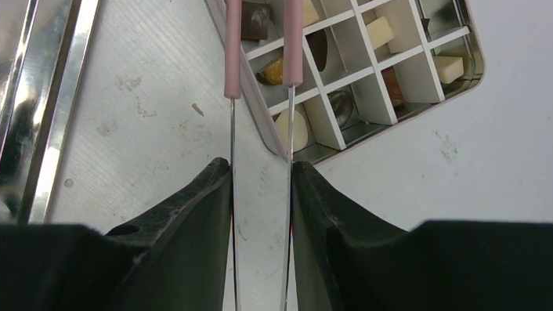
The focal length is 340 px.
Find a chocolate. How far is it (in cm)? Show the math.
Pixel: (257, 11)
Opposite edges: (255, 39), (257, 3)
Size in pixels = sqrt((257 - 255)^2 + (39 - 3)^2) = 36 px
True size ≈ 2.7 cm
Distance = focal length * true size / size in pixels = 340 * 2.7 / 36 = 25.5 cm
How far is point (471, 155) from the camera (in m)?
0.346
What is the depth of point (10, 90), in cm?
24.0
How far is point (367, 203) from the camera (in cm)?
31.9
